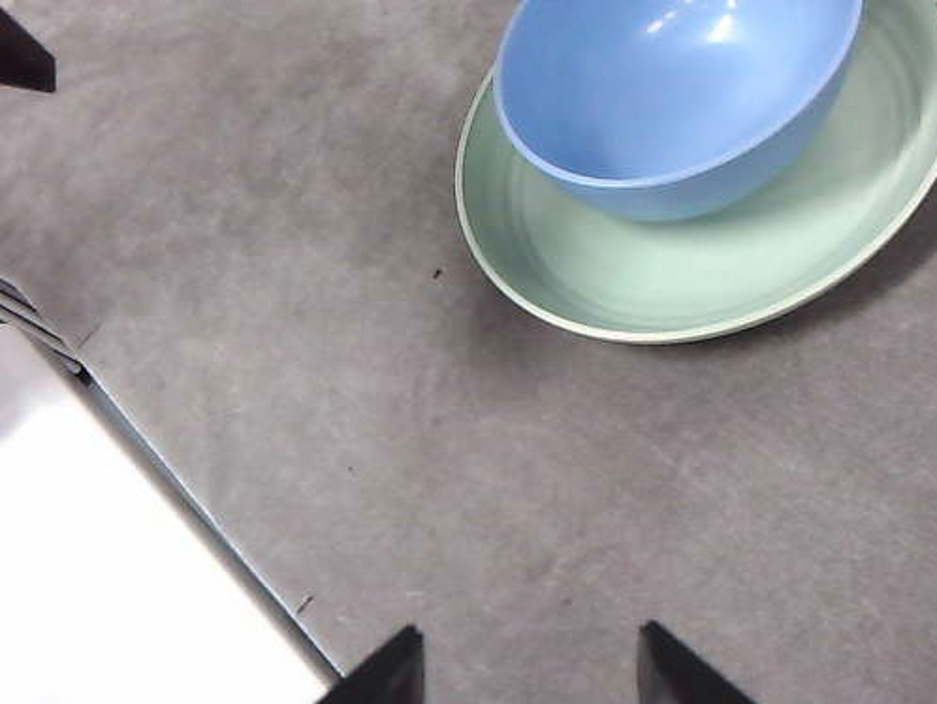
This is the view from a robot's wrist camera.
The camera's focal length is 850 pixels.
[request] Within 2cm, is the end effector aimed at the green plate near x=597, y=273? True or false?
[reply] False.
